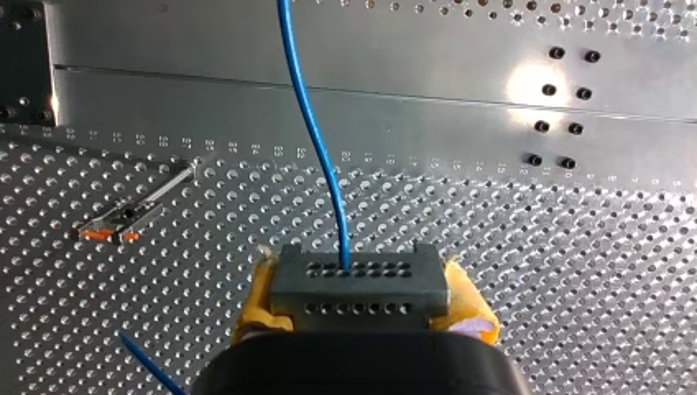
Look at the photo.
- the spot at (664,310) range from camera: 49.0 cm
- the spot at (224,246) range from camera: 46.7 cm
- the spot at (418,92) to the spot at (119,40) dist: 25.1 cm
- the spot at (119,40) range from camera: 40.7 cm
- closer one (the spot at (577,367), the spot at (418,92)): the spot at (418,92)
